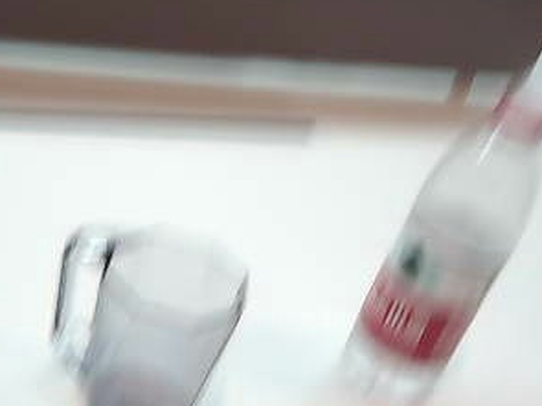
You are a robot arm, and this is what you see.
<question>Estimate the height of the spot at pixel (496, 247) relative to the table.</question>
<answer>approx. 132 millimetres</answer>
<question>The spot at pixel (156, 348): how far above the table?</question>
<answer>approx. 74 millimetres</answer>
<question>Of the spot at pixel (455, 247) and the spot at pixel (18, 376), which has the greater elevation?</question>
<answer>the spot at pixel (455, 247)</answer>
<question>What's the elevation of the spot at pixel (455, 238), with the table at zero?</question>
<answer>approx. 133 millimetres</answer>
